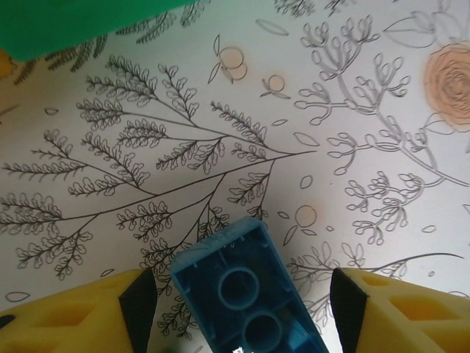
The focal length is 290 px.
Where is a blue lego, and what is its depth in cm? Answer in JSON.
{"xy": [233, 283], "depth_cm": 9.4}
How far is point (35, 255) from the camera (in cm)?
9.8
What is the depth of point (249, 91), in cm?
11.3
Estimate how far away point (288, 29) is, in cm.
11.7
